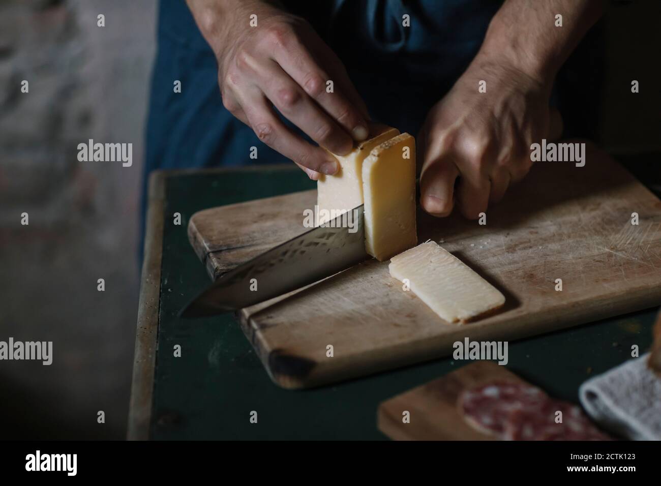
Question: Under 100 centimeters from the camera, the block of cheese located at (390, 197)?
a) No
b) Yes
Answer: b)

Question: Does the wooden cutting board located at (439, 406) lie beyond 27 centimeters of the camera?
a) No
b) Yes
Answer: b)

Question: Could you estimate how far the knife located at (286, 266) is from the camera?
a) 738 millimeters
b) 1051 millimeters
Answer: a)

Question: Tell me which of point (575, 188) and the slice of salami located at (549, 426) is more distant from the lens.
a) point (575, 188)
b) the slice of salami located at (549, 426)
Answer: a)

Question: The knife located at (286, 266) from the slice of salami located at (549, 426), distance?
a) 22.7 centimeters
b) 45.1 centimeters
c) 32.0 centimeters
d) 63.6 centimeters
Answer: a)

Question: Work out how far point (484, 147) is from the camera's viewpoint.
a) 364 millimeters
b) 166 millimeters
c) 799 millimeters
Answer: c)

